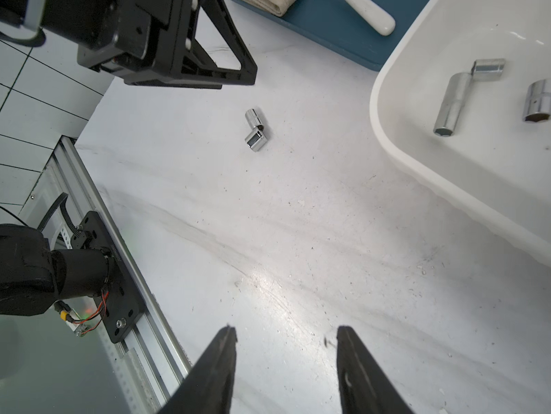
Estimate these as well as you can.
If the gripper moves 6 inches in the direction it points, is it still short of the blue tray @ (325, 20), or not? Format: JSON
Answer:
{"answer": true}
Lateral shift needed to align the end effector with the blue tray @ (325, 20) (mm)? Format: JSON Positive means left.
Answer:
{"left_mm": -43}
